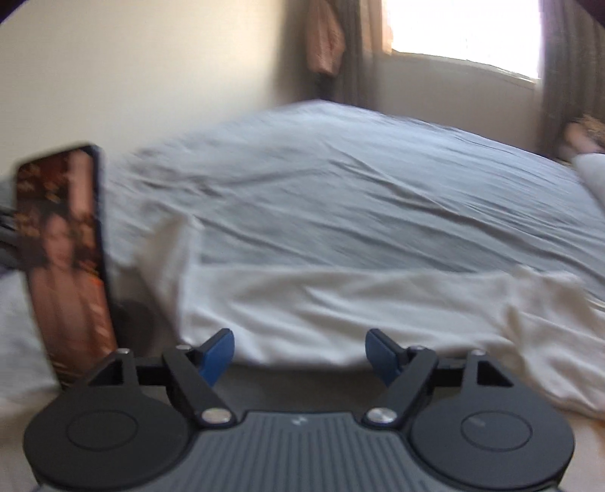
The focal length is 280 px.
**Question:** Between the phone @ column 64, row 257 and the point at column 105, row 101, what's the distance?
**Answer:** Estimated: 145.3cm.

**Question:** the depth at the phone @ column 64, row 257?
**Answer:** Around 11.3cm.

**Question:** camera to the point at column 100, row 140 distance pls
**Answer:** It's roughly 105.1cm from the lens.

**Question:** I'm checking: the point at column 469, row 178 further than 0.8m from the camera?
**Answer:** no

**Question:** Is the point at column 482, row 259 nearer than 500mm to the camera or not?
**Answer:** yes

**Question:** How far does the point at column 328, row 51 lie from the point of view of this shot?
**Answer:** Its depth is about 176.6cm.

